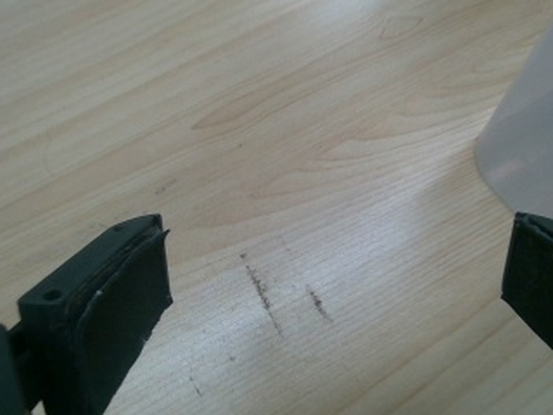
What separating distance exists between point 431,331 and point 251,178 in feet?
0.37

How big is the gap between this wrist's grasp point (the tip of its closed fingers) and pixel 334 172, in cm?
9.0

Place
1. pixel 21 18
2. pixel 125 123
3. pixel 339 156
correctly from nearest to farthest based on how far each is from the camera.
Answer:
pixel 339 156
pixel 125 123
pixel 21 18

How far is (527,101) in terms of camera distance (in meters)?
0.15

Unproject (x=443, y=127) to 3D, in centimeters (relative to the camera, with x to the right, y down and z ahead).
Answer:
(9.2, -4.4, 20.2)

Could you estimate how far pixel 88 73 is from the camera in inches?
9.32

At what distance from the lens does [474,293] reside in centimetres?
16.8

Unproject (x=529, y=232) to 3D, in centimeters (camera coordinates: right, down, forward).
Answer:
(5.7, 0.6, 8.2)

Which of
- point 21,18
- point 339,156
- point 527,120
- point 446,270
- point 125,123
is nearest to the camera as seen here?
point 527,120

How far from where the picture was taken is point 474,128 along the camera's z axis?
200 mm

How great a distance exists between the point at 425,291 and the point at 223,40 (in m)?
0.19

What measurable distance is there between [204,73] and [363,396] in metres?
0.19

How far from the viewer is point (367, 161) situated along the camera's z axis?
0.20 m

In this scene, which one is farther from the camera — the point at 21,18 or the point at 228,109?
the point at 21,18

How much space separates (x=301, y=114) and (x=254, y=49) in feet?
0.19

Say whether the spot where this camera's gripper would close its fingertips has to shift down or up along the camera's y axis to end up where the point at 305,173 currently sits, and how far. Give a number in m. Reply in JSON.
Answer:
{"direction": "up", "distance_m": 0.025}

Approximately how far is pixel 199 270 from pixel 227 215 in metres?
0.03

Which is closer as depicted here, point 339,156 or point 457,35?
point 339,156

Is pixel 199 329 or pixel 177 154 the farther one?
pixel 177 154

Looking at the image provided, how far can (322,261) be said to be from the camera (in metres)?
0.18

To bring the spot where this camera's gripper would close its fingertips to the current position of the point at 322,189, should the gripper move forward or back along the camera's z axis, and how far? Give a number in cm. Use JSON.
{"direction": "forward", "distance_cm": 8.1}

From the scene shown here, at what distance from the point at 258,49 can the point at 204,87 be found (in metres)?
0.04

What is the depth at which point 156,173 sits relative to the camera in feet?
0.68

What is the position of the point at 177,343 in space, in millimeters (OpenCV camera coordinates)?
(-45, 62, 172)

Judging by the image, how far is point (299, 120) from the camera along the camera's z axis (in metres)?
0.21

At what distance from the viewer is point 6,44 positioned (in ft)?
0.83

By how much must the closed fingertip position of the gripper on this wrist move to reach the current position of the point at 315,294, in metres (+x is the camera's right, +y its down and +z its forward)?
(0.003, 0.033, 0.061)
